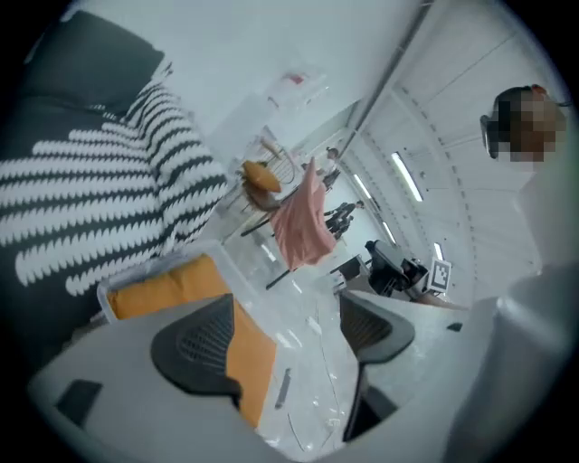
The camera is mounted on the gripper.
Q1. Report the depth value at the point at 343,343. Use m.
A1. 1.39 m

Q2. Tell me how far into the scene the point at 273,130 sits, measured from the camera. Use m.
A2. 0.86 m

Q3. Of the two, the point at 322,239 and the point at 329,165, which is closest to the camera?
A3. The point at 322,239

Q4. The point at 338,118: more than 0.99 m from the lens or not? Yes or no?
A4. Yes

